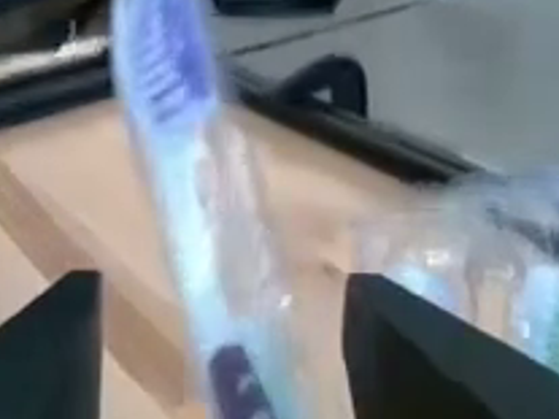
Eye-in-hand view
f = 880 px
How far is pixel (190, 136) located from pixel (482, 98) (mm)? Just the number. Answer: 3054
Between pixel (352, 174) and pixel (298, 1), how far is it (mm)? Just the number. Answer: 335
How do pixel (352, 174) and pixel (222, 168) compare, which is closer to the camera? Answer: pixel (222, 168)
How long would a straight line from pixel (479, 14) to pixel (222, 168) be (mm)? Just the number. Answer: 3995
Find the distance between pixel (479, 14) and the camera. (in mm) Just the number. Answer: 3941
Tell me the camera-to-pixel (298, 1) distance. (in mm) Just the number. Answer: 251
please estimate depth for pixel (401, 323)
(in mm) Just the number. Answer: 93
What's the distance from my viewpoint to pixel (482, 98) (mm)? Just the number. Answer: 3085
